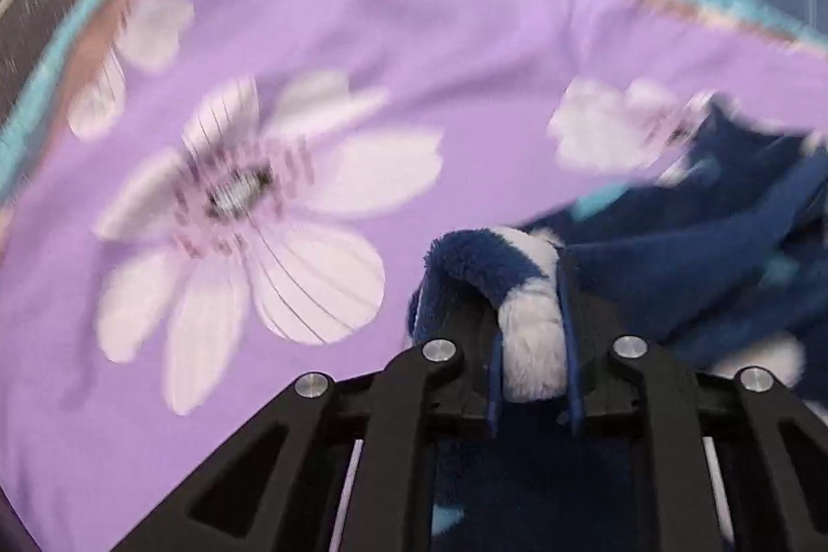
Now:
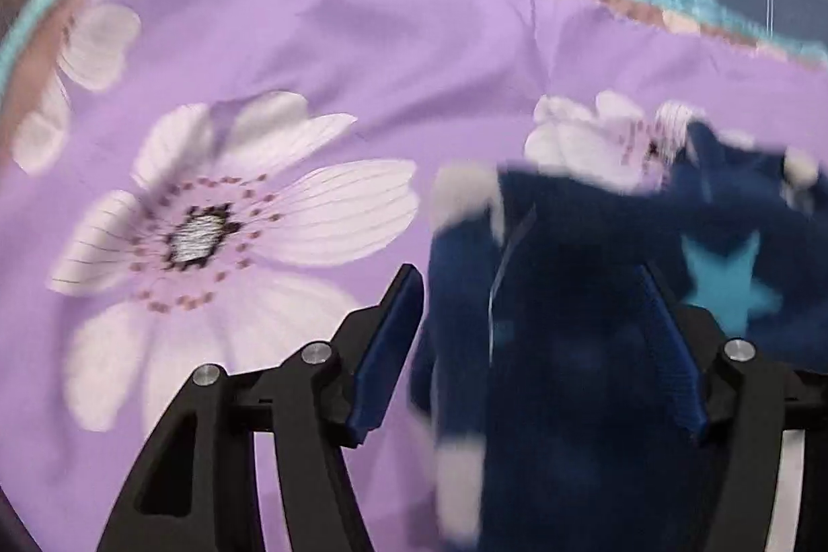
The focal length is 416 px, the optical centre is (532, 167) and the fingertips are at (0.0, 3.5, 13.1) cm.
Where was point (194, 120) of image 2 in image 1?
[242, 92]
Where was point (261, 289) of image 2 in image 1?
[293, 237]
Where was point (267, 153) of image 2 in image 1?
[309, 122]
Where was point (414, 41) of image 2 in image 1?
[451, 28]
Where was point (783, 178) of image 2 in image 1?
[798, 159]
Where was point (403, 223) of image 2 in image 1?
[428, 182]
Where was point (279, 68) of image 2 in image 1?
[323, 51]
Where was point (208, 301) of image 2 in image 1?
[242, 247]
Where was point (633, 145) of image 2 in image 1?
[658, 128]
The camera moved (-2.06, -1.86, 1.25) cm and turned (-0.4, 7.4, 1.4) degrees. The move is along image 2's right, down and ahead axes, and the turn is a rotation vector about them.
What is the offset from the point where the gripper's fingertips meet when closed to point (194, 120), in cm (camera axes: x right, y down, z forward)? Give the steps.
In image 1: (242, 92)
Lens distortion: too large to triangulate
Estimated depth ≈ 20.2 cm
Right of the camera ≈ -21.9 cm
Down from the camera ≈ -3.1 cm
Offset = (right, down, depth) − fingertips = (-21.9, -3.1, 20.2) − (0.0, 3.5, 13.1) = (-21.9, -6.6, 7.1) cm
Would closing now pinch that exact spot? no
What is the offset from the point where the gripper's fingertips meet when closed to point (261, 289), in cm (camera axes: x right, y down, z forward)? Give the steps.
In image 1: (293, 237)
Lens distortion: too large to triangulate
Estimated depth ≈ 15.4 cm
Right of the camera ≈ -12.3 cm
Down from the camera ≈ 5.6 cm
Offset = (right, down, depth) − fingertips = (-12.3, 5.6, 15.4) − (0.0, 3.5, 13.1) = (-12.3, 2.1, 2.3) cm
Would closing now pinch that exact spot? no
